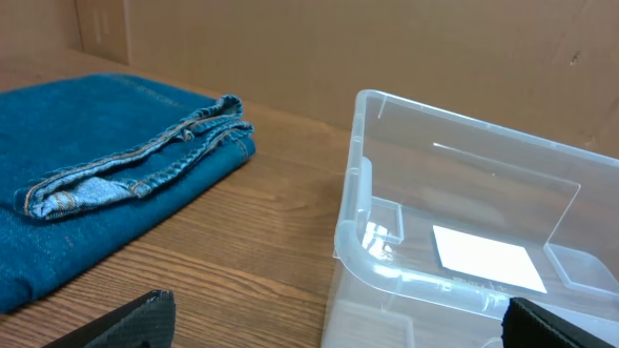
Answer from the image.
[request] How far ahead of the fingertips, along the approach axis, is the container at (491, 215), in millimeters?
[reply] 308 mm
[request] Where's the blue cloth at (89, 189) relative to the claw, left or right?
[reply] Left
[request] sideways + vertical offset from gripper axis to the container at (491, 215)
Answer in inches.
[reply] Right 7.7 in and down 5.8 in
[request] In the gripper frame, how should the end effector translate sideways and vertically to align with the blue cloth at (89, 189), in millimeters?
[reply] Left 194 mm and down 44 mm
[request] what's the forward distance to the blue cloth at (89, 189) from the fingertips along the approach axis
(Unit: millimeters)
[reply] 167 mm
